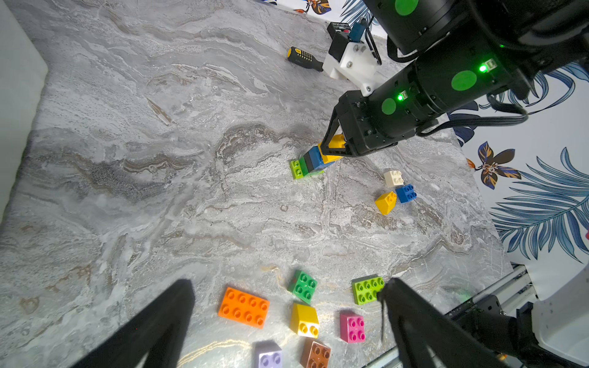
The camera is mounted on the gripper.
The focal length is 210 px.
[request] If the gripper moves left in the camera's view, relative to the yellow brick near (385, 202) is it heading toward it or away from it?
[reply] Away from it.
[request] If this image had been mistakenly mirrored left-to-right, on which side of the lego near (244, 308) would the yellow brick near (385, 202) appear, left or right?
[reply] Left.
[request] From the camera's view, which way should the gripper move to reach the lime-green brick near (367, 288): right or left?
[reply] Right.
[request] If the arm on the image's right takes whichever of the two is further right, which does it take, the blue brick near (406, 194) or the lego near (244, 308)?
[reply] The blue brick.
